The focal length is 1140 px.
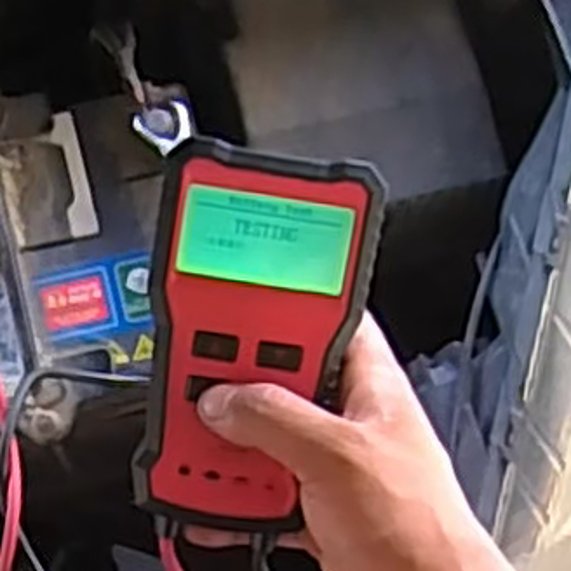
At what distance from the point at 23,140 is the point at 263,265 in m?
0.239

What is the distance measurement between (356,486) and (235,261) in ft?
0.320

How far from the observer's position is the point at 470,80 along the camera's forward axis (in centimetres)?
64.9

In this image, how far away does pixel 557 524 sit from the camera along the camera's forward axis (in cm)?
58.1

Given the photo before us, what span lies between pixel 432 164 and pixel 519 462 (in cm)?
16.7

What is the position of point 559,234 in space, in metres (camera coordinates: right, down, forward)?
(0.136, -0.024, 0.588)

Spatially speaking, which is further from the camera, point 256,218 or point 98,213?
point 98,213

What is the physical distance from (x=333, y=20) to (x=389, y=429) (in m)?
0.318

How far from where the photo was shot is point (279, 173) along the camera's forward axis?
42.8cm

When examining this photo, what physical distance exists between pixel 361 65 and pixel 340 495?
1.059ft

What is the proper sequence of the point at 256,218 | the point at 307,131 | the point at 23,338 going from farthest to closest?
the point at 307,131
the point at 23,338
the point at 256,218

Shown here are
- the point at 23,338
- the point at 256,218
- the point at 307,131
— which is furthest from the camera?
the point at 307,131

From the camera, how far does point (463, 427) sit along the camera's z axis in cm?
59.7

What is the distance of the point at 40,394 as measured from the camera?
0.569 metres

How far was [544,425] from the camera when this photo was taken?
578mm

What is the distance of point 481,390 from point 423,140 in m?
0.138

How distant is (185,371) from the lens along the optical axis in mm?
431

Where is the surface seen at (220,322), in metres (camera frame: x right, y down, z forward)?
(-0.025, 0.014, 0.431)

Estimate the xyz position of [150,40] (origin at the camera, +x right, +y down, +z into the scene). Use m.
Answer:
(-0.086, -0.154, 0.743)

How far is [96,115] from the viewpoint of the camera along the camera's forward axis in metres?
0.627

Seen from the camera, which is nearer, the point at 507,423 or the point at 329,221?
the point at 329,221

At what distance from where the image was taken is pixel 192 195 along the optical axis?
1.402ft

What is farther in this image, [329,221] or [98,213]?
[98,213]
